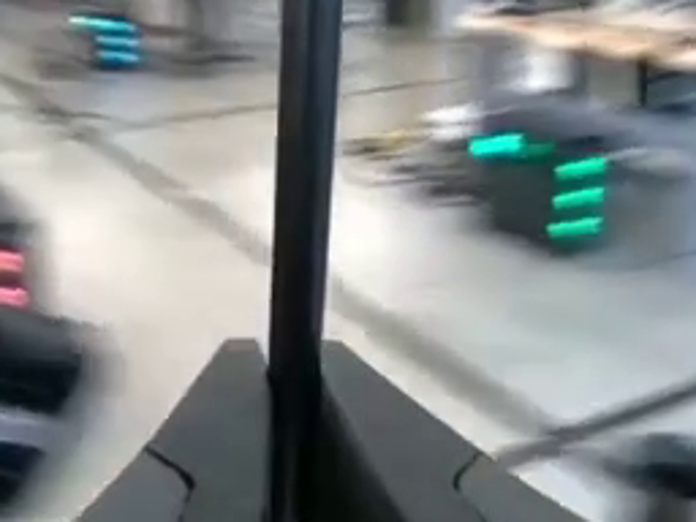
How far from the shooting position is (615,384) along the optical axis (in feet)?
8.93

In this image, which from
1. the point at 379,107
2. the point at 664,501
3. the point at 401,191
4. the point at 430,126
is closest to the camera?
the point at 664,501

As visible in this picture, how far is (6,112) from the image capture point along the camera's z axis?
5.16m

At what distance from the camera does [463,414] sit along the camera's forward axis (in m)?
2.52

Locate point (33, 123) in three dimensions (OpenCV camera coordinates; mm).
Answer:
(-1871, -819, 5013)

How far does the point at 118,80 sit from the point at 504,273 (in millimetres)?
3609

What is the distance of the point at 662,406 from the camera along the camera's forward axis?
263.0 centimetres

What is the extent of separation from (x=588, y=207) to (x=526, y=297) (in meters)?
0.54

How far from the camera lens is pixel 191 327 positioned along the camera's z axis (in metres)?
2.90

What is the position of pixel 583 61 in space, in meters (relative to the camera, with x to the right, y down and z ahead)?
(0.923, -0.809, 3.706)

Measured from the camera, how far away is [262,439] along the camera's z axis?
3.08 inches

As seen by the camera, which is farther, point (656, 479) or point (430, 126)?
point (430, 126)

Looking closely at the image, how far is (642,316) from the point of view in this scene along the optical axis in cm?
312.1

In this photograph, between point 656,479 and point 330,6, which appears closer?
point 330,6

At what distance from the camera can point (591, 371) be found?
9.128 feet

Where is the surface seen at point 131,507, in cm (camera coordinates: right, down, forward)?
(-1.6, 1.8, 6.4)

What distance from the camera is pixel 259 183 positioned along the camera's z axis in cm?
425.9

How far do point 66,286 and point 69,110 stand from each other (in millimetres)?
2475

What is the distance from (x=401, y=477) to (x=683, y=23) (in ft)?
11.96

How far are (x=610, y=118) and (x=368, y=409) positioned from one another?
139.84 inches

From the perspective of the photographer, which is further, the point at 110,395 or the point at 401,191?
the point at 401,191

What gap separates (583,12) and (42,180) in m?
2.57

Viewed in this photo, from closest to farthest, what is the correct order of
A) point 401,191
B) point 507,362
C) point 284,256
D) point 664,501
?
point 284,256 → point 664,501 → point 507,362 → point 401,191
